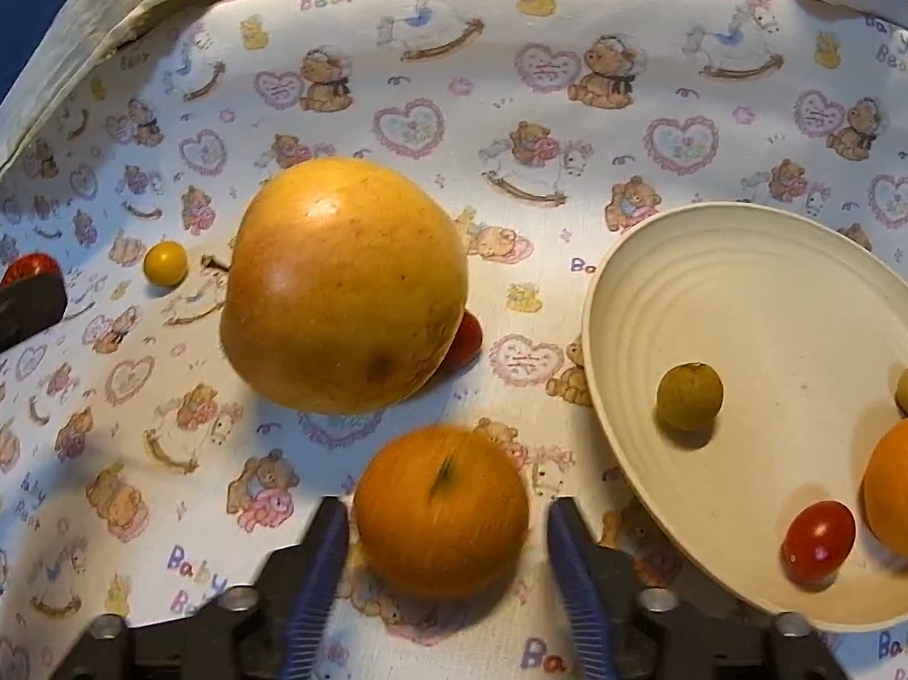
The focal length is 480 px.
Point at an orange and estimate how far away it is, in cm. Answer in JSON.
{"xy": [442, 511], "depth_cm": 10.8}
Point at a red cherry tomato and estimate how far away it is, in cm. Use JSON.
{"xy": [468, 354], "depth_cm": 18.3}
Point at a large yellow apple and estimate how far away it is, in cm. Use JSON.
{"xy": [343, 312], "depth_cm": 12.1}
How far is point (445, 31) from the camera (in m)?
0.162
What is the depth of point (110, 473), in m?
0.176
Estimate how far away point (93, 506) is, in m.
0.167
